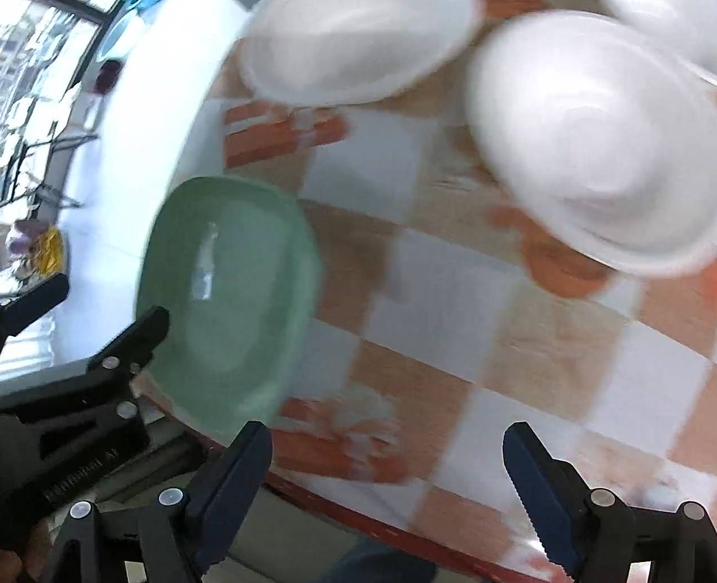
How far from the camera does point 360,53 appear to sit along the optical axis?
237mm

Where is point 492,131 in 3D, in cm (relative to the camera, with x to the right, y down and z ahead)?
(7.6, -9.8, 18.3)

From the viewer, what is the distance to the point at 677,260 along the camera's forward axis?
13.5 centimetres

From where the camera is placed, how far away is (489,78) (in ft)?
0.597

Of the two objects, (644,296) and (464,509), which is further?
(464,509)

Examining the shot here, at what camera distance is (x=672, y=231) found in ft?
0.471

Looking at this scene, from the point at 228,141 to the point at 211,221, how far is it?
8.8 centimetres

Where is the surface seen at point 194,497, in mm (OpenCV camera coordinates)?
(-41, 48, 67)

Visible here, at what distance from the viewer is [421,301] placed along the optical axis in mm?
214

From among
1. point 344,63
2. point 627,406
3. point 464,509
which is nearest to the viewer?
point 627,406

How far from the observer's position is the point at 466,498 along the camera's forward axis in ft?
0.638

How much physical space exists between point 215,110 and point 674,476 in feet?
1.599

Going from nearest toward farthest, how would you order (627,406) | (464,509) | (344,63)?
(627,406) < (464,509) < (344,63)

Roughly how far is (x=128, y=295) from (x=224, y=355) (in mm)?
196

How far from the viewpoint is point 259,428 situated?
0.097 m

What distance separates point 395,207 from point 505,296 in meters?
0.089

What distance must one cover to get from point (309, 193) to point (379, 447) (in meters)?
0.185

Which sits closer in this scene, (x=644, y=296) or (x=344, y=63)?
(x=644, y=296)

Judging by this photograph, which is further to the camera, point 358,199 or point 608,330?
point 358,199

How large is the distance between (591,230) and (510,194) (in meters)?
0.053

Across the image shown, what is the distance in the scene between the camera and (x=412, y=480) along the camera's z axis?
0.210m

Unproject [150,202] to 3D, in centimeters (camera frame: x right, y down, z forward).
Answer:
(-23.2, -10.5, 33.3)

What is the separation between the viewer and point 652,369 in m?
0.154
